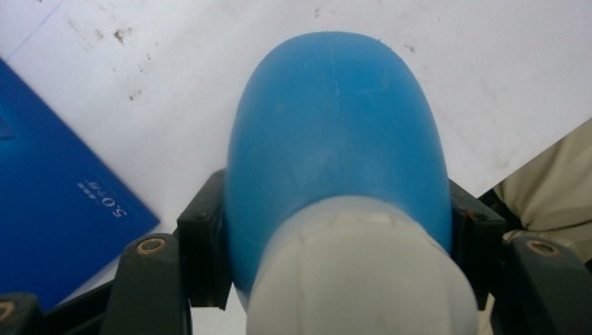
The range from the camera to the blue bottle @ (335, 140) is 7.4 cm.
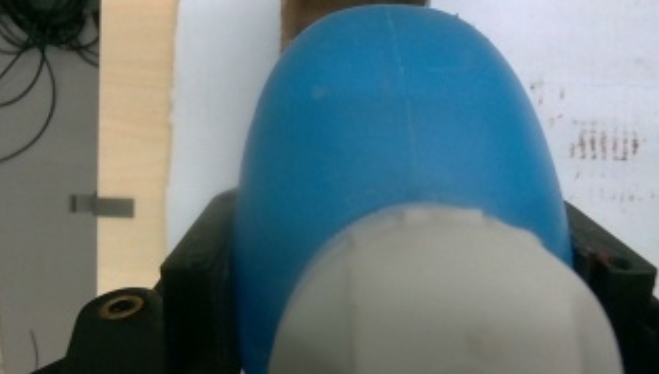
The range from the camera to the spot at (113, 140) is 49.4 cm.
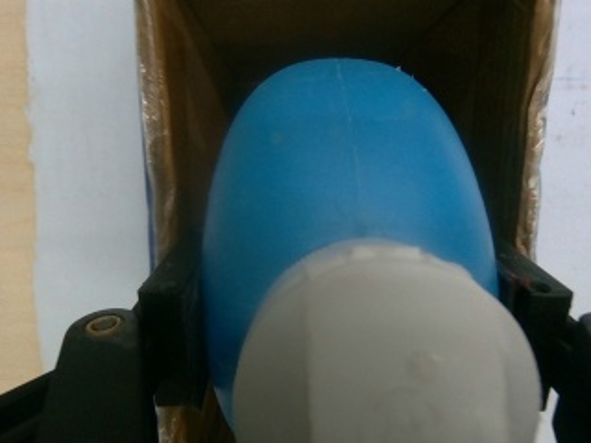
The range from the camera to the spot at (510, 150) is 10.2 cm.
